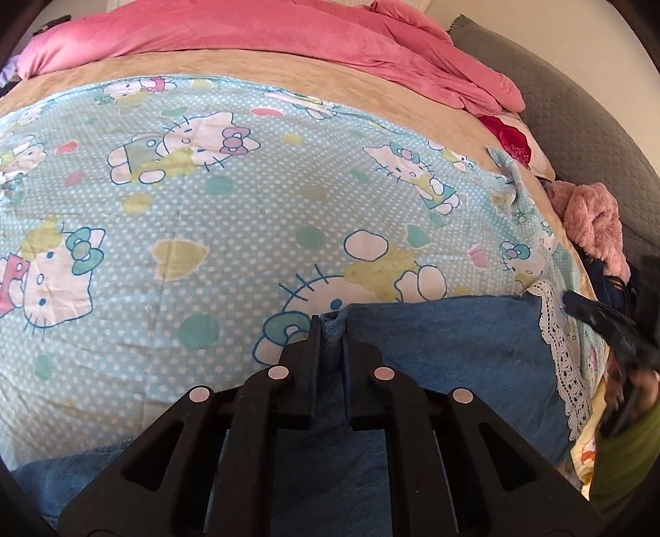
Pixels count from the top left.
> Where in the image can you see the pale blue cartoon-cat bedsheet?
(206, 215)
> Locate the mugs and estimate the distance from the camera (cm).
The camera can't see the mugs from here.
